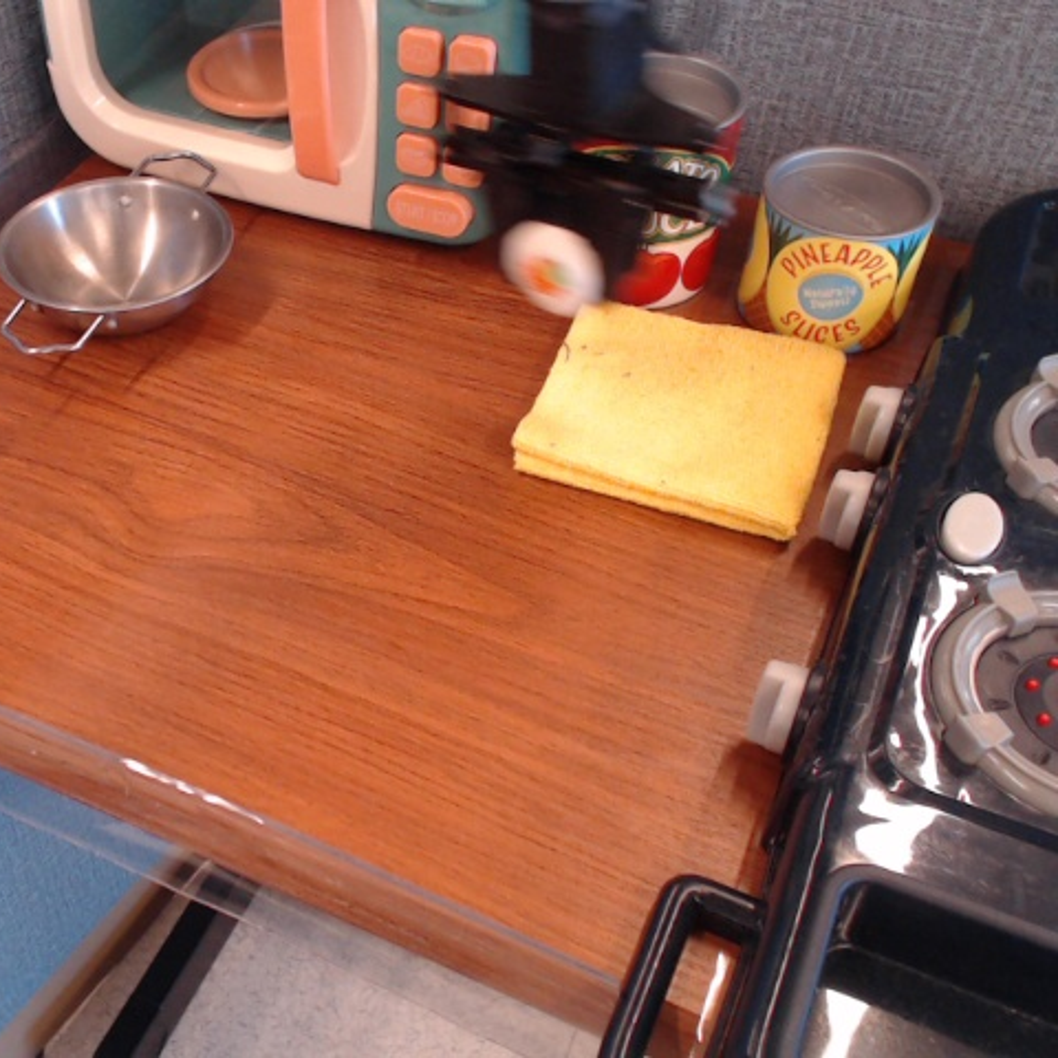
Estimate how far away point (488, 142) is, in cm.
45.1
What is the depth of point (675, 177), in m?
0.431
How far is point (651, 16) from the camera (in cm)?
41.6
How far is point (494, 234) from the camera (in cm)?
46.8
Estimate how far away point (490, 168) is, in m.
0.449
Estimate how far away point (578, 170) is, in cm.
44.1
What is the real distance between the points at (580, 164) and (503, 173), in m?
0.025
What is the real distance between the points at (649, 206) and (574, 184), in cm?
3.2
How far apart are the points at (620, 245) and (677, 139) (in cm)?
4.0
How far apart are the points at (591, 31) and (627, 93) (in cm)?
3.0
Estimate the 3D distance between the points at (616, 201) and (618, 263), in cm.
2.4
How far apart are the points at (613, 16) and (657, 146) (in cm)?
4.2
